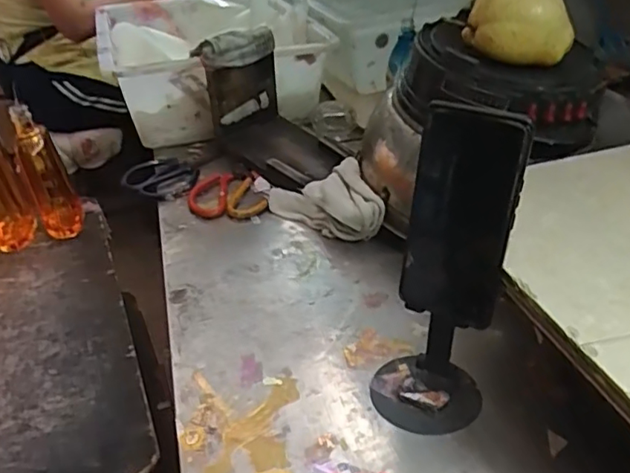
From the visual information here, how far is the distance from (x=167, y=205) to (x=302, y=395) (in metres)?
0.366

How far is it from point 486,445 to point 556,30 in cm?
40.4

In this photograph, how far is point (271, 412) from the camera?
0.487 meters

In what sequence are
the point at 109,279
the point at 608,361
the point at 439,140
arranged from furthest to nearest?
the point at 109,279
the point at 439,140
the point at 608,361

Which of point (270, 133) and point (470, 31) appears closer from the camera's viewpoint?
point (470, 31)

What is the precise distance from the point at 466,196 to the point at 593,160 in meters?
0.210

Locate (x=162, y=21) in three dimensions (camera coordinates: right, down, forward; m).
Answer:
(-0.299, -0.421, 1.133)

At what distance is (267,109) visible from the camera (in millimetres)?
882

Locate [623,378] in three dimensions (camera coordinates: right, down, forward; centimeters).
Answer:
(18.2, 8.4, 34.2)

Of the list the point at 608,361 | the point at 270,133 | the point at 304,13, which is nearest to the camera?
the point at 608,361

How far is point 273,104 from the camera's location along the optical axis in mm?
886

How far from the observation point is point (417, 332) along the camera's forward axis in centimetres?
56.7

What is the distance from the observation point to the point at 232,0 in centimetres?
115.5

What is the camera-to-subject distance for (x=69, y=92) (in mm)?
1407

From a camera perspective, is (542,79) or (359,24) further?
(359,24)

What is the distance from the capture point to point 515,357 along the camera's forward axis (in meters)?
0.535

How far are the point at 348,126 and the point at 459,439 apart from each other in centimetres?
59.3

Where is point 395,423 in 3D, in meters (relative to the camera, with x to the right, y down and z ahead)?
(0.066, 0.154, 0.475)

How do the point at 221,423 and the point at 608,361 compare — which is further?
the point at 221,423

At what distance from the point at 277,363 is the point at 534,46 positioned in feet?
1.315

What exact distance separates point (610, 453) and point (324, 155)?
0.526m

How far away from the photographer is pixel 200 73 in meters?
0.828

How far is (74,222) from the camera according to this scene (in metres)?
0.873
